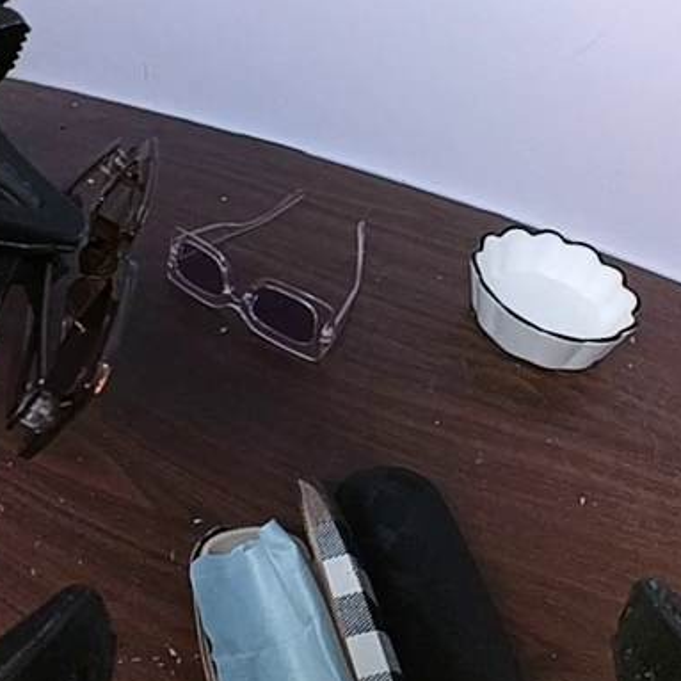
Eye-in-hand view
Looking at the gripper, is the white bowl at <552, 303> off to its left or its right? right
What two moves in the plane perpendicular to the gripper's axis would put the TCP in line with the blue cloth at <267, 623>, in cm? 4.1 centimeters to the left, 14.7 centimeters down
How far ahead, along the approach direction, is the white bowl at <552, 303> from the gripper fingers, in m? 0.382 meters
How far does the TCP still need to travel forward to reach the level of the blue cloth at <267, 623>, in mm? 106 millimeters
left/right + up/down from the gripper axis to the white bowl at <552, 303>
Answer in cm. 16.3 centimeters to the right, 10.7 centimeters down
